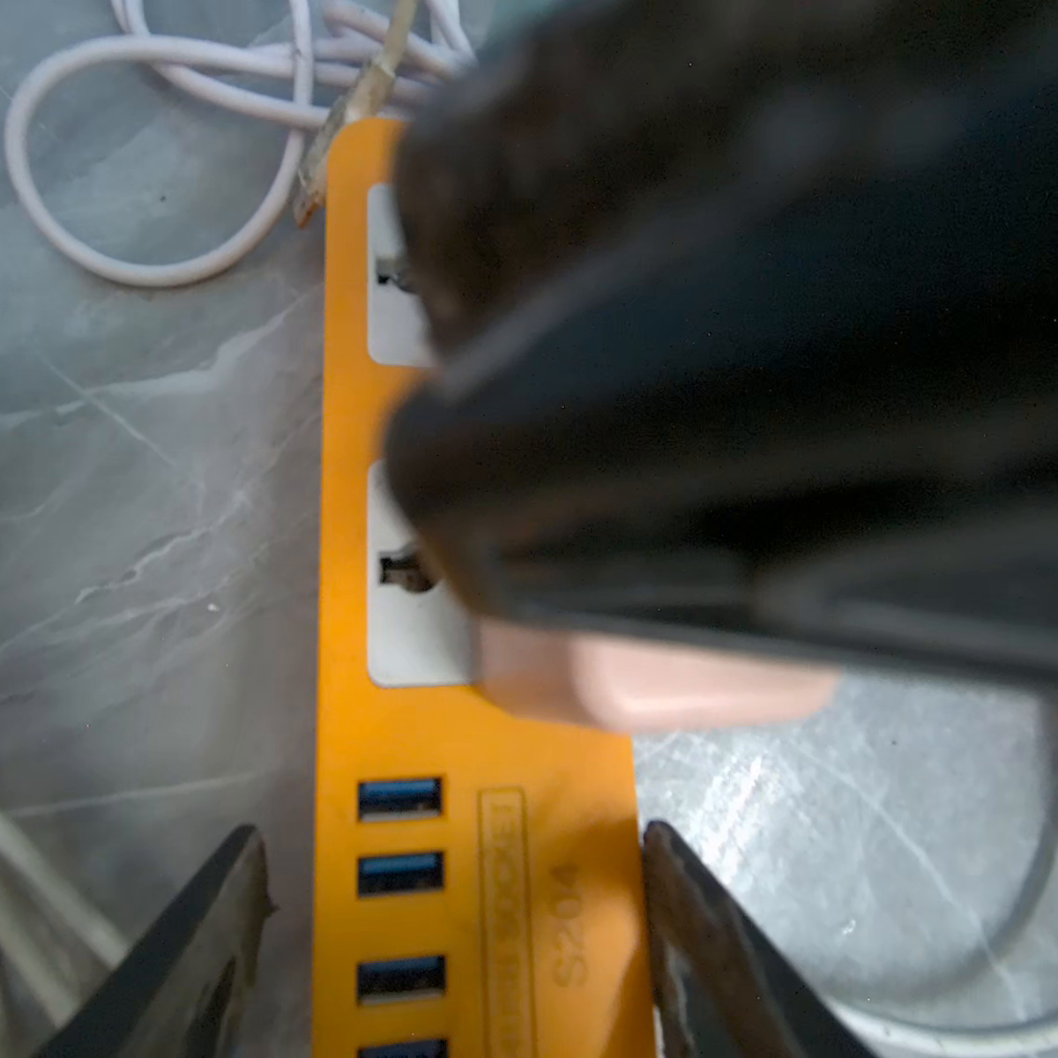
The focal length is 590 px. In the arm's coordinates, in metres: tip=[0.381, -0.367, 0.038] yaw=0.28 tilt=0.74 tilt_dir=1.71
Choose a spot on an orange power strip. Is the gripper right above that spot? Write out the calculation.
Orange power strip: at (450, 752)
Where the gripper would land: (454, 854)
Offset right in the picture ≈ -0.002 m
Offset up in the picture ≈ 0.015 m
Picture right, in the arm's axes = (cos(yaw), sin(yaw)) = (cos(0.28), sin(0.28)) = (0.961, 0.276)
Picture up, in the arm's axes = (-sin(yaw), cos(yaw)) = (-0.276, 0.961)
Move = offset right * picture right + offset up * picture up = -0.002 * (0.961, 0.276) + 0.015 * (-0.276, 0.961) = (-0.006, 0.014) m
Goal = tip + move = (0.381, -0.367) + (-0.006, 0.014) = (0.375, -0.353) m
Distance to move = sqrt((-0.006)^2 + 0.014^2) = 0.015 m
Lined up (within 0.02 m)? 0.015 < 0.02, so yes
